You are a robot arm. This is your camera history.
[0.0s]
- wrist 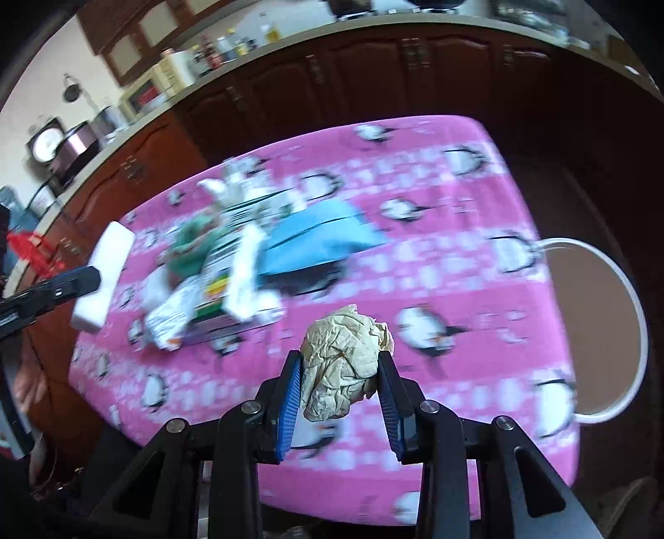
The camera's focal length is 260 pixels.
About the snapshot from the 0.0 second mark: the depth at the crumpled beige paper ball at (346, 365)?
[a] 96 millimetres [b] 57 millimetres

[a] 96 millimetres

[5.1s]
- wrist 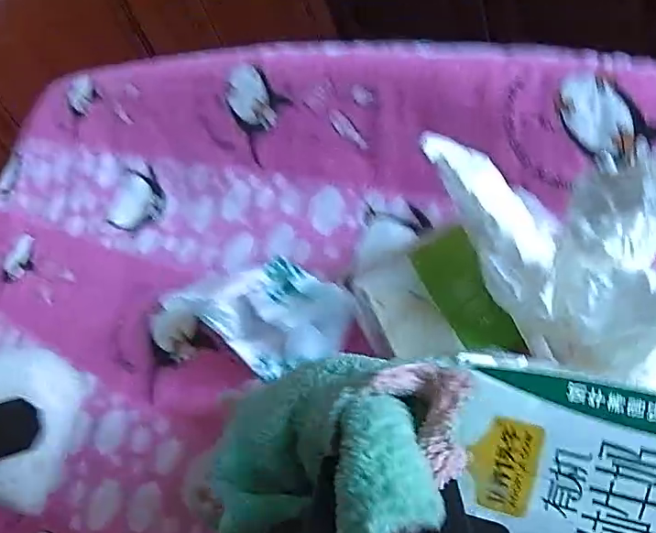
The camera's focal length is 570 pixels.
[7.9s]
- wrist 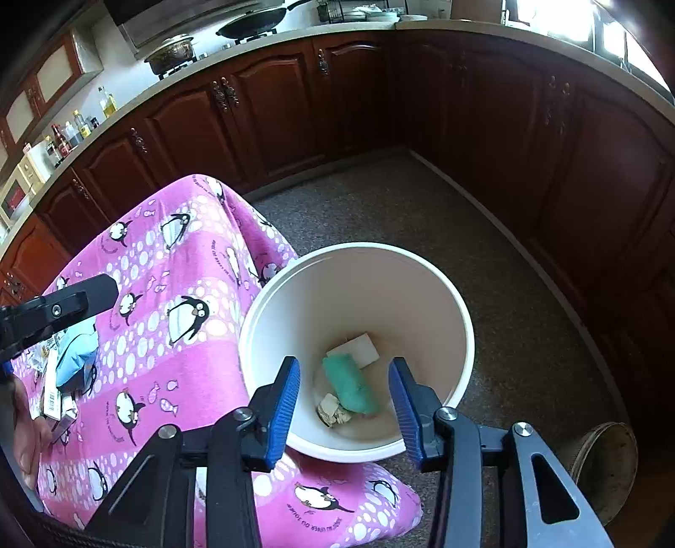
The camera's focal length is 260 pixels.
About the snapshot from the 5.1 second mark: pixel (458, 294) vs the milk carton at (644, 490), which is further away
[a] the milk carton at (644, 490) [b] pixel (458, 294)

[b] pixel (458, 294)

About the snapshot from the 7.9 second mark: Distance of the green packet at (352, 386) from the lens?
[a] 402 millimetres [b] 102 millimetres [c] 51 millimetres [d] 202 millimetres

[a] 402 millimetres

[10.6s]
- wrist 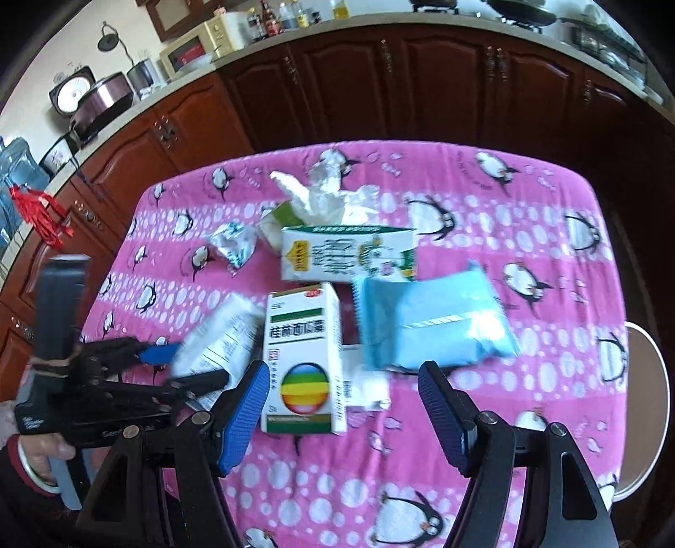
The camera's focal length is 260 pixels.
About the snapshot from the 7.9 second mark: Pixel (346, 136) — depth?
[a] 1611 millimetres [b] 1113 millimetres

[b] 1113 millimetres

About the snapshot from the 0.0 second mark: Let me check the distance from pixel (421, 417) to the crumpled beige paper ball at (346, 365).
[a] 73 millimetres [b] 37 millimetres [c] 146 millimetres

[b] 37 millimetres

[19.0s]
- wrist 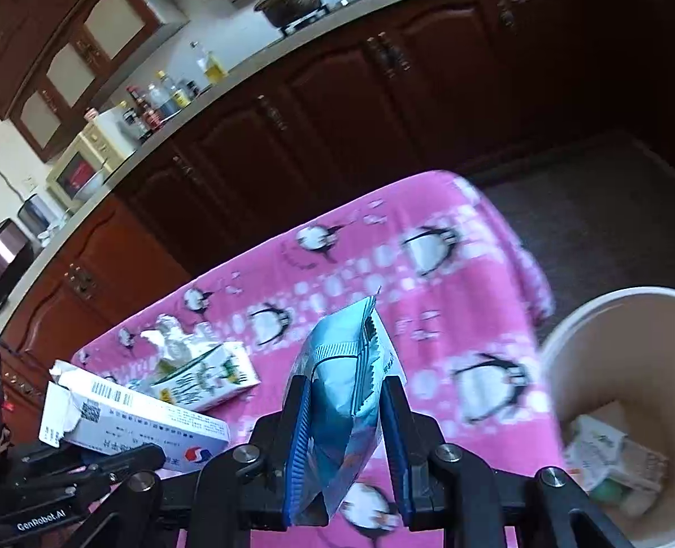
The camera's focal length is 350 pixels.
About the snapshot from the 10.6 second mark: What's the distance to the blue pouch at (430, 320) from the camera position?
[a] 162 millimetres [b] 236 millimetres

[a] 162 millimetres

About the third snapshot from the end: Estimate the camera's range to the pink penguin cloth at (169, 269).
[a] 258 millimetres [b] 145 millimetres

[a] 258 millimetres

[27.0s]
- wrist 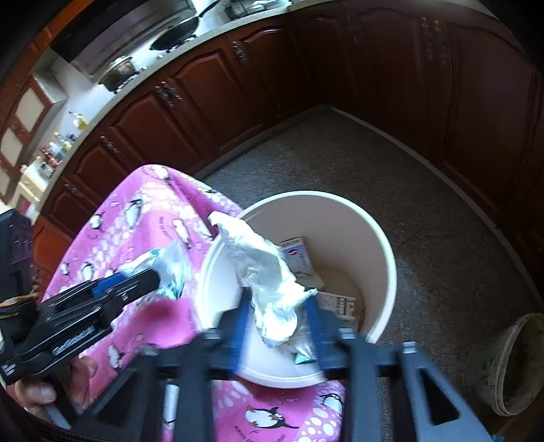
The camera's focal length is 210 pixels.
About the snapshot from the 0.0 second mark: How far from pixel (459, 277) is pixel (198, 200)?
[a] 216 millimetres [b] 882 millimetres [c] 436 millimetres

[c] 436 millimetres

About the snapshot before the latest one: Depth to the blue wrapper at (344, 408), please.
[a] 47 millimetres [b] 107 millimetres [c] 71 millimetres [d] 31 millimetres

[b] 107 millimetres

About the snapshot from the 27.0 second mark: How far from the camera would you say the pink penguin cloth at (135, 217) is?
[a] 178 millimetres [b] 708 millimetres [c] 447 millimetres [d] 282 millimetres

[d] 282 millimetres

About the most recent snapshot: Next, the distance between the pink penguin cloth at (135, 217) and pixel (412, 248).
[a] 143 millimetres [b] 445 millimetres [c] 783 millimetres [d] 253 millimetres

[c] 783 millimetres

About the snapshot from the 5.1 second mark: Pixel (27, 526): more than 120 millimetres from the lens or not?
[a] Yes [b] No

[a] Yes

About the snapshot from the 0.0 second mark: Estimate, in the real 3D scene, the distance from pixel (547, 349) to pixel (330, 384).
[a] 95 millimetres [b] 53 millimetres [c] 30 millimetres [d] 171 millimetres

[d] 171 millimetres

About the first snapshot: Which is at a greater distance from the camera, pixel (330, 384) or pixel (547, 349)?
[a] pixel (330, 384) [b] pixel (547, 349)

[b] pixel (547, 349)

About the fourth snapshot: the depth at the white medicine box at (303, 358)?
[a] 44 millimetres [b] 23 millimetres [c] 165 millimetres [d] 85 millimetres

[c] 165 millimetres

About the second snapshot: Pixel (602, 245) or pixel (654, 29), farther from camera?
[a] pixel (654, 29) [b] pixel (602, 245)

[a] pixel (654, 29)

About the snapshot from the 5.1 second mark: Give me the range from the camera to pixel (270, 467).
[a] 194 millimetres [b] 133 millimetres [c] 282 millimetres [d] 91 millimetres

[b] 133 millimetres

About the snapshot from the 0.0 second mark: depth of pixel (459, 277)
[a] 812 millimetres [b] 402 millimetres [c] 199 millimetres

[c] 199 millimetres

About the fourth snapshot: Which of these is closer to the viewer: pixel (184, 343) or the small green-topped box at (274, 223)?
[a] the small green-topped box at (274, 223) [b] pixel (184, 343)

[b] pixel (184, 343)

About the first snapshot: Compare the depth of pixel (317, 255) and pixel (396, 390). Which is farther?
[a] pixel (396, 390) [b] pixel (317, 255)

[b] pixel (317, 255)

